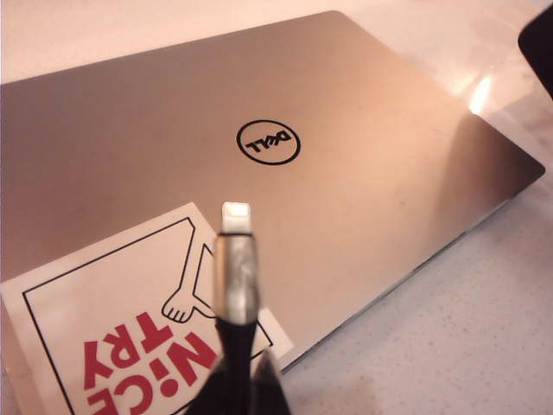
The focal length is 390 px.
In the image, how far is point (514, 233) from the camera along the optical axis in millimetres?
264

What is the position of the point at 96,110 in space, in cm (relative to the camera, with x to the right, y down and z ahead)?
(-11.2, -5.9, 23.5)

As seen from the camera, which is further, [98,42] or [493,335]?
[98,42]

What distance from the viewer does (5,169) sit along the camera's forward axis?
20.0 cm

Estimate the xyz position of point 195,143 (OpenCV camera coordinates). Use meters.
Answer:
(-0.053, -0.039, 0.234)

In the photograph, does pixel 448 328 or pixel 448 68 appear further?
pixel 448 68

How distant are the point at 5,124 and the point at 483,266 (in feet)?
0.949

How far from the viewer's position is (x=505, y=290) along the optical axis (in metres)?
0.235

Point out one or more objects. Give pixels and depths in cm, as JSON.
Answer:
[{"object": "red-lettered sticker", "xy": [130, 347], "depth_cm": 16.1}]

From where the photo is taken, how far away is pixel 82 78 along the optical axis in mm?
250

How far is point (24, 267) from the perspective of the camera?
0.172 m

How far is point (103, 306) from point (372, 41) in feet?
0.982

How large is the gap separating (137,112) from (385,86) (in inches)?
7.19

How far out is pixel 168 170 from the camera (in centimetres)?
21.8

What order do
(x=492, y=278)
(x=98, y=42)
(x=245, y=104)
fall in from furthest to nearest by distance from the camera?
(x=98, y=42)
(x=245, y=104)
(x=492, y=278)

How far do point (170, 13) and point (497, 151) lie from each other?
29.5 centimetres

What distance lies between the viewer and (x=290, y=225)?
21.1cm

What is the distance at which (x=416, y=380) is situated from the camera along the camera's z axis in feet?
0.637
